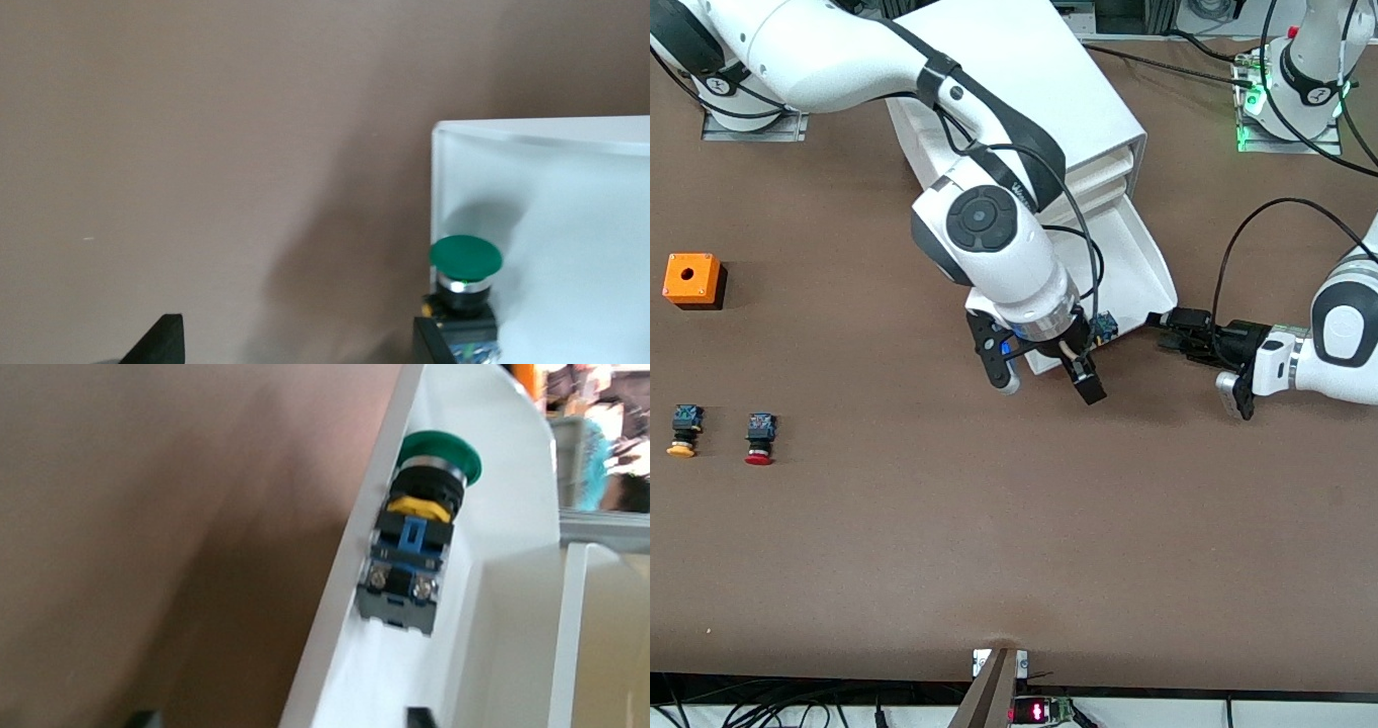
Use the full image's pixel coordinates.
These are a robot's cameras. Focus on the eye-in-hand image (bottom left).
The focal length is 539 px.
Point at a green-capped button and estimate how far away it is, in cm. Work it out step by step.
Location: (424, 538)
Endpoints: (378, 517), (451, 539)
Size in pixels = √((451 − 378)² + (539 − 517)²) = 76 px
Real size ≈ 2.7 cm
Depth = focal length × real size ÷ size in pixels = 539 × 2.7 ÷ 76 = 19.1 cm
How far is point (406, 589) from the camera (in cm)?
18.4
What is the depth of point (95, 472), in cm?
19.0
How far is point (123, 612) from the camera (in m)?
0.209
